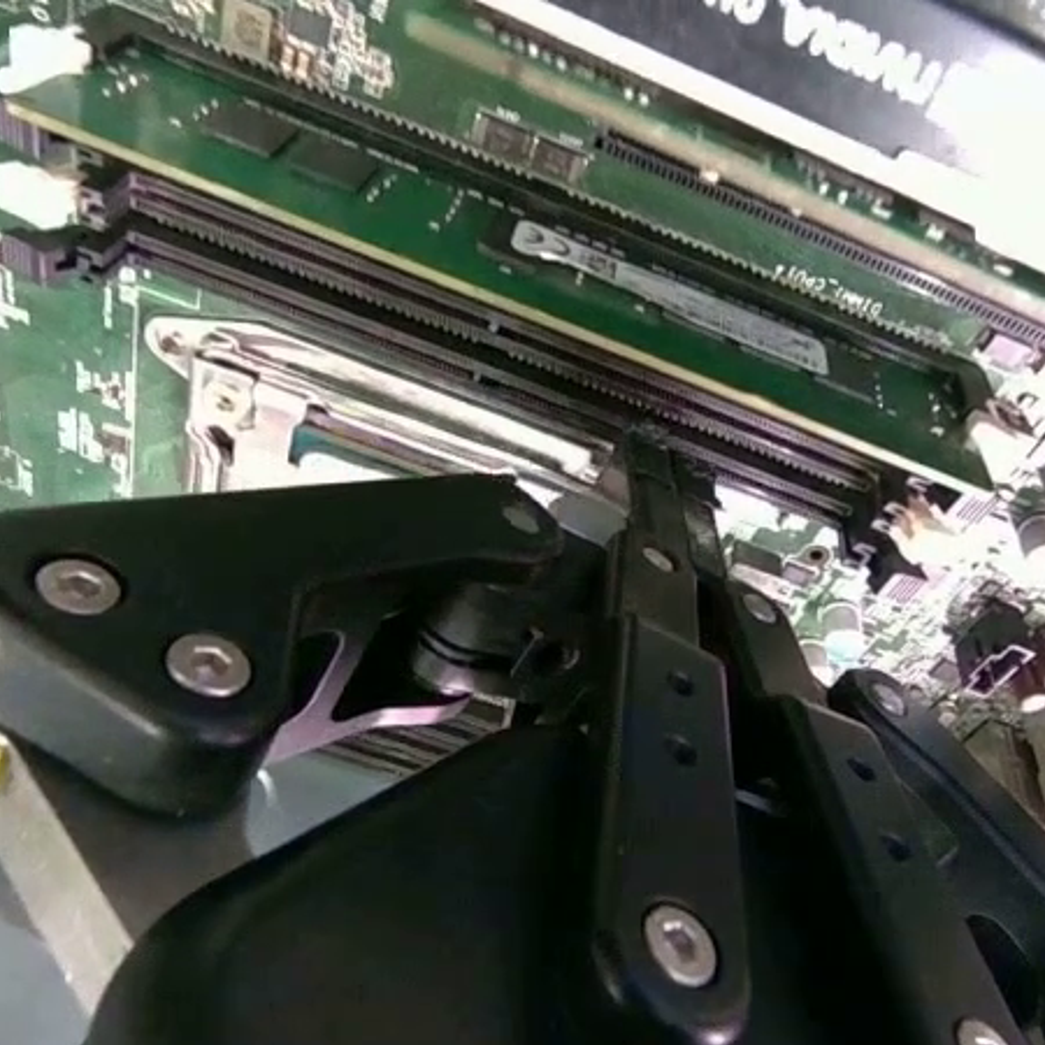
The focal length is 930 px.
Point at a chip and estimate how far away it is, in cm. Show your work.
Position in the image: (238, 121)
Opposite edges: (212, 111), (287, 143)
Size in pixels = sqrt((287 - 212)^2 + (143 - 111)^2) = 82 px
True size: about 1.1 cm
Depth = focal length * true size / size in pixels = 930 * 1.1 / 82 = 12.5 cm
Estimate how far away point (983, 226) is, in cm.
6.5
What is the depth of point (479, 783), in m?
0.077
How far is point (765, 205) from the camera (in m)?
0.124
